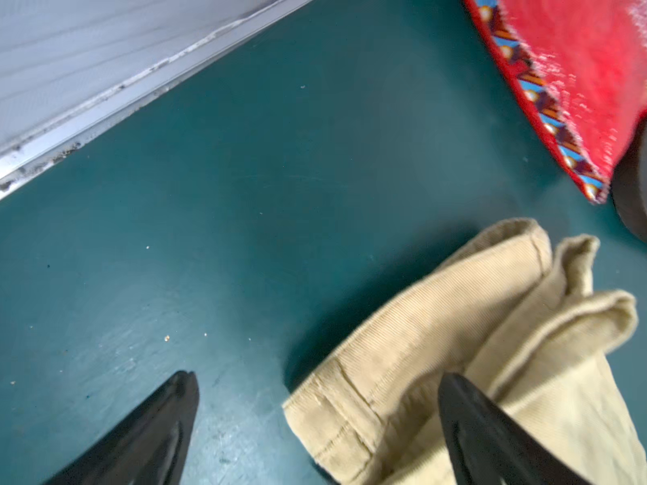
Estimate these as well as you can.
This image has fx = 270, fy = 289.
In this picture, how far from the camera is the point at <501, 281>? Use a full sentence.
The z-distance from the camera to the point at <501, 281> is 17.2 centimetres.
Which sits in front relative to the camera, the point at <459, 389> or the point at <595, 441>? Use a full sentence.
The nearer to the camera, of the point at <459, 389> and the point at <595, 441>, is the point at <459, 389>.
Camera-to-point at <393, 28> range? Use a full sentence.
The point at <393, 28> is at a depth of 18.1 centimetres.
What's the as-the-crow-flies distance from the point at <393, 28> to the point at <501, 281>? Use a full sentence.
distance from the point at <393, 28> to the point at <501, 281> is roughly 17.1 centimetres
